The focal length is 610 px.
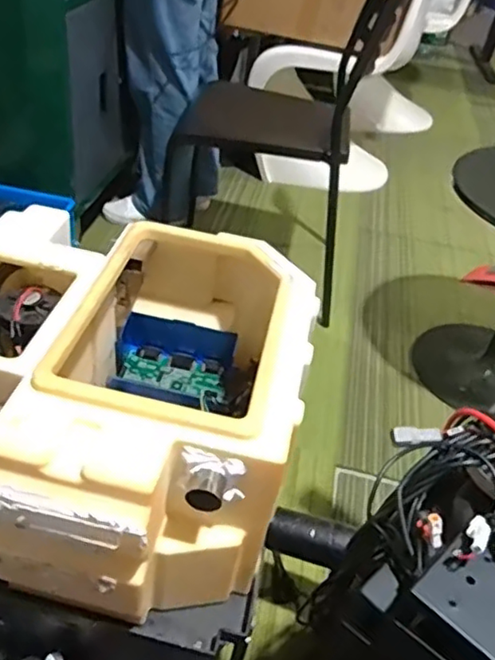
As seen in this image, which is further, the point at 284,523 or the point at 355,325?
the point at 355,325

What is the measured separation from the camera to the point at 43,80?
1.369 meters

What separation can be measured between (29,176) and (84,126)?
196 mm

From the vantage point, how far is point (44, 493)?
1.506ft

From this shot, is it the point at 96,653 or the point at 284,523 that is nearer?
the point at 96,653

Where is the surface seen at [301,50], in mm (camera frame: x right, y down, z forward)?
(165, -866, 1952)

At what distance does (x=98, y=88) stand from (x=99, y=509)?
132.1cm

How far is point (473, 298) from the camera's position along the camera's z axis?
5.559 feet

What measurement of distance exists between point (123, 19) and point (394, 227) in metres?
1.003

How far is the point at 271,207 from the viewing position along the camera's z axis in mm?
1994

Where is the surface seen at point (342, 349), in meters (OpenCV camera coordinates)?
(0.228, 0.048, 1.506)

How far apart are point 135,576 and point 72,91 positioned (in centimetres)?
117.5

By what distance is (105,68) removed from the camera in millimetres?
1506

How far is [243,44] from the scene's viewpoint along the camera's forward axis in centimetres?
219.9

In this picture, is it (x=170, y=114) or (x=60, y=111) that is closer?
(x=60, y=111)

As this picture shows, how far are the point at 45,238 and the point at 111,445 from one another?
0.315m

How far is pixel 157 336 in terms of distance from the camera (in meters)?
0.828

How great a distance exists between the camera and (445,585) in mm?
422

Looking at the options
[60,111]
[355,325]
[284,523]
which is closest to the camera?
[284,523]

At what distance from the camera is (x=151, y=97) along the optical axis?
61.37 inches

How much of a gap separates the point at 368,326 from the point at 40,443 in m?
1.214

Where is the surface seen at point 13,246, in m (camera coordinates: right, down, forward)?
(-0.257, -0.092, 0.662)

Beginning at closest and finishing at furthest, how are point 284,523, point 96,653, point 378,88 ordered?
1. point 96,653
2. point 284,523
3. point 378,88
